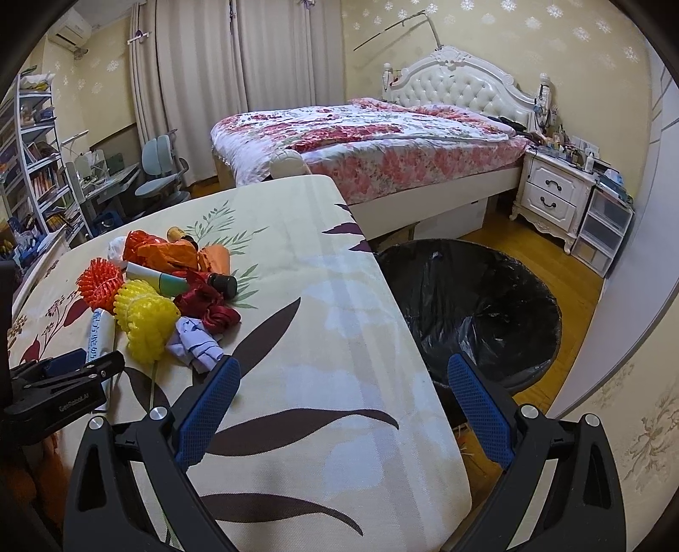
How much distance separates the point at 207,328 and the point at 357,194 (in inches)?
29.19

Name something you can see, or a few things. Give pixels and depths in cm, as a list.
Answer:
- desk chair (157, 169): 183.0 cm
- dark bottle (223, 280): 20.3 cm
- bed (382, 141): 78.1 cm
- black-lined trash bin (488, 306): 37.8 cm
- nightstand (551, 195): 120.0 cm

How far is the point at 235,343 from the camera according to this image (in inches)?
7.02

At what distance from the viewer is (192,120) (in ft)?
6.462

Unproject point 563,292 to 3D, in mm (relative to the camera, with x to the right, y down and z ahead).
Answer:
(1177, 35, 1018)

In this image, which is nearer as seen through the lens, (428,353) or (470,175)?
(428,353)

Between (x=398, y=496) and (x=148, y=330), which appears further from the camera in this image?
(x=148, y=330)

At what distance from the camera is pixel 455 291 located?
0.388m

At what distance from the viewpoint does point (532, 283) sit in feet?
1.009

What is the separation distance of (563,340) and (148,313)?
130.5 centimetres

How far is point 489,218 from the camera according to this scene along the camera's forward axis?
5.167 ft

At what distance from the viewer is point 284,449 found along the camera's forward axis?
0.123 meters

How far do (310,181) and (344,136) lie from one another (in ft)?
1.525

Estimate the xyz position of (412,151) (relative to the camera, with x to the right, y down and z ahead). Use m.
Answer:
(0.251, -0.484, 0.827)

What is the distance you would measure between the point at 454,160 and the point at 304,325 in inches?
42.78

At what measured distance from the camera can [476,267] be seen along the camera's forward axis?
14.97 inches

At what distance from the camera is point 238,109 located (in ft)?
7.116
